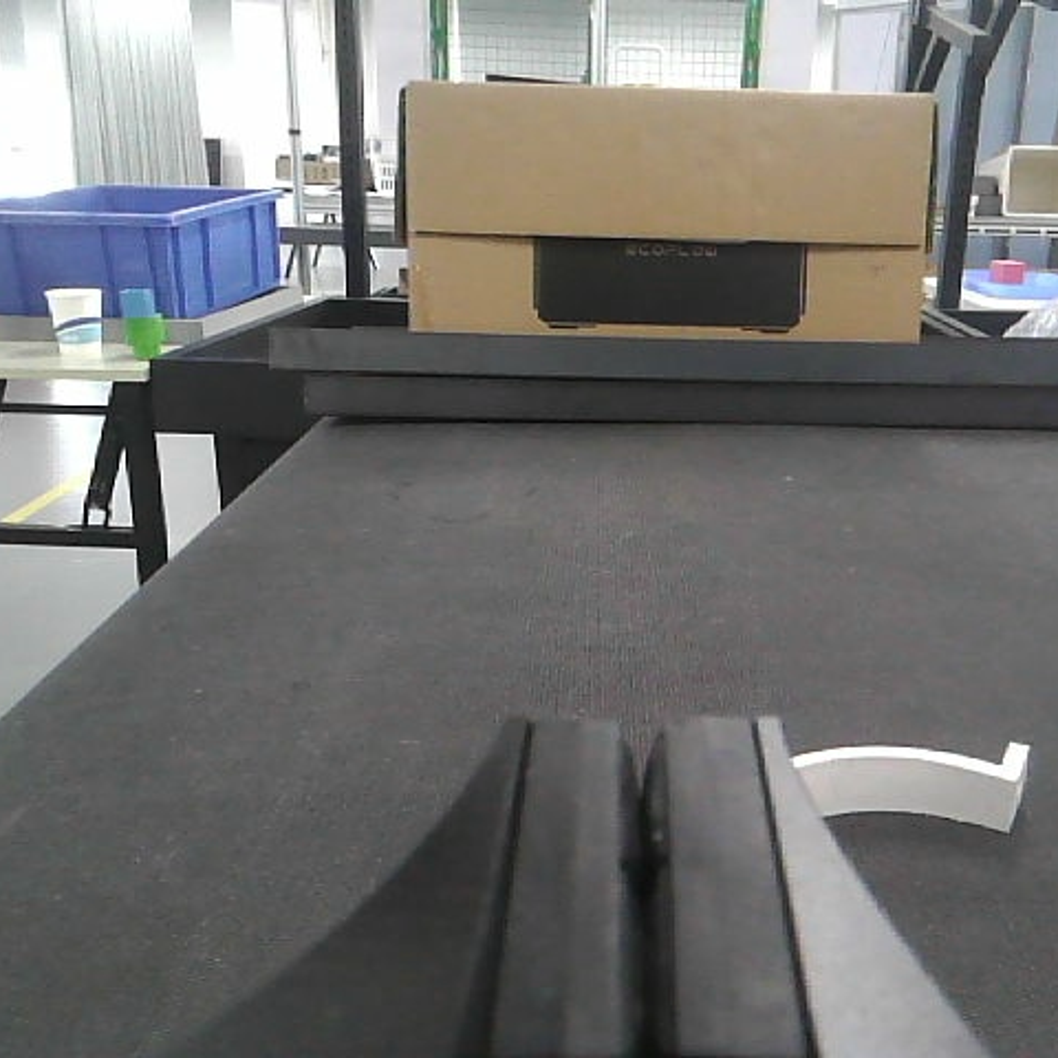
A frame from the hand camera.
Question: Is the cardboard box more than 30 centimetres wide, edge to edge?
Answer: No.

Question: I want to know how far the cardboard box is from the camera.
Answer: ~93.8 centimetres.

Question: Next, the distance between the cardboard box and the blue bin.
Answer: ~86.9 centimetres.

Question: The cardboard box — how long is it?
Answer: ~45.7 centimetres.

